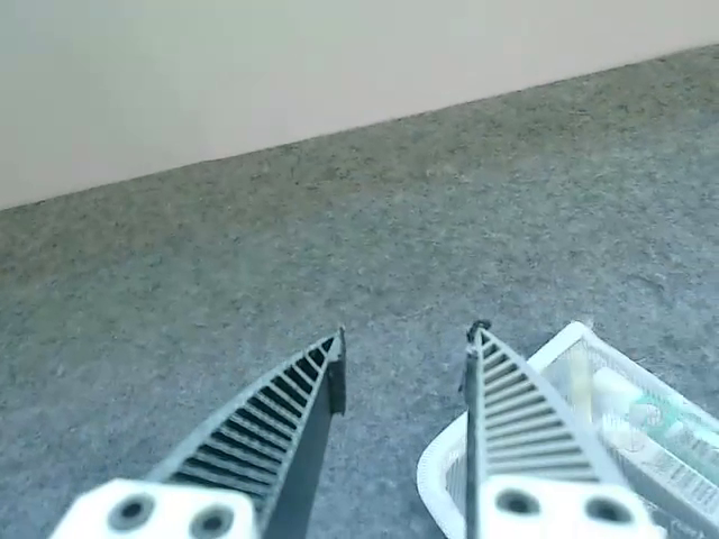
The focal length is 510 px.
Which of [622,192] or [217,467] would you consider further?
[622,192]

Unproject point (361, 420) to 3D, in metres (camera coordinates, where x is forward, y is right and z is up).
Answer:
(0.283, 0.001, -0.084)

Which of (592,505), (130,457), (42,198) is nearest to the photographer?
(592,505)

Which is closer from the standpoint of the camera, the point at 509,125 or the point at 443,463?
the point at 443,463

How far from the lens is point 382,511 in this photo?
0.818 ft

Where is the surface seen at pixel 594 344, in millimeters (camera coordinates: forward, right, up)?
(260, 121, -38)

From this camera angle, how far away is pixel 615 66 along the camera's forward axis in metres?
0.485

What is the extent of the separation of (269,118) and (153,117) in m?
0.104

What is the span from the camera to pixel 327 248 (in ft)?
1.252

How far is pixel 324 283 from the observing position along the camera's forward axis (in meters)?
0.358

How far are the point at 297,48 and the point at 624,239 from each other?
0.302 meters

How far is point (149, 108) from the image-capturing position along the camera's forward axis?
0.457 metres

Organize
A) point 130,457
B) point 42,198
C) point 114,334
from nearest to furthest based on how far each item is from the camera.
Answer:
point 130,457
point 114,334
point 42,198

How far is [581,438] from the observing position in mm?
92

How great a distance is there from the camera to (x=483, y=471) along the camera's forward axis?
0.087 m

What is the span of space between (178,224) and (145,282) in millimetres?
65

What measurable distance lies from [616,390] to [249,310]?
23.0 cm

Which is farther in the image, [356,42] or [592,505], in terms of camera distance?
[356,42]

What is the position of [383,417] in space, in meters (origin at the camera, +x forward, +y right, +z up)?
(0.282, 0.014, -0.082)

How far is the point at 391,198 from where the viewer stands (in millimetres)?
407

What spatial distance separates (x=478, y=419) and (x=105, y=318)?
0.346m

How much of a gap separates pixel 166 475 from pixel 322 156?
405 millimetres

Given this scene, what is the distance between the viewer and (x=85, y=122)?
18.07 inches
